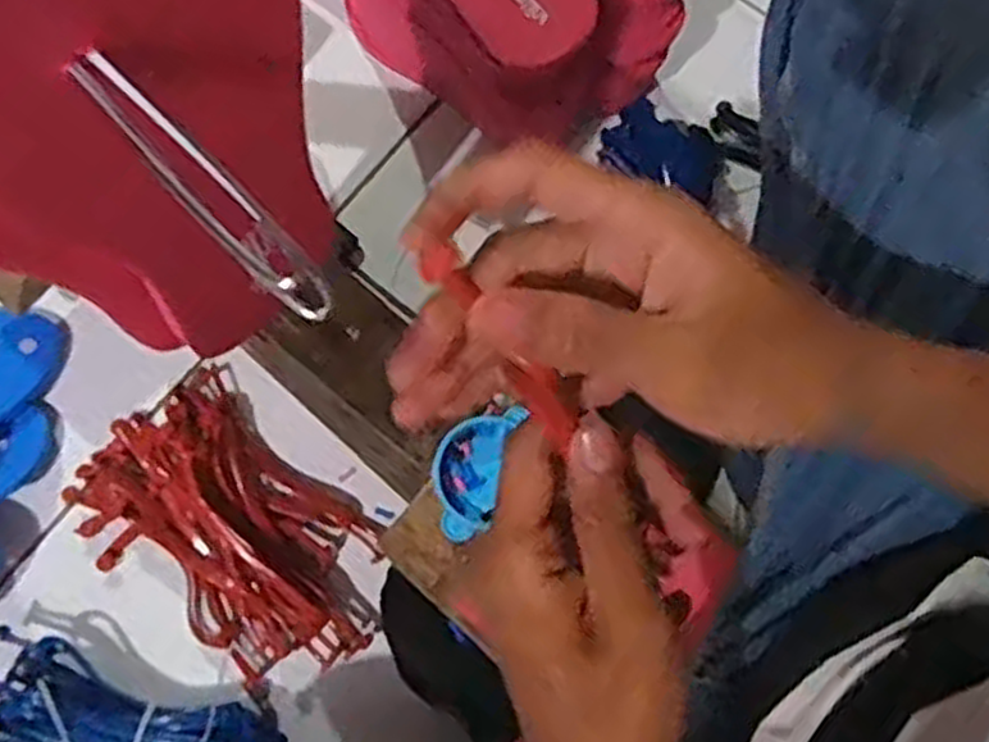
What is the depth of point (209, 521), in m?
0.655
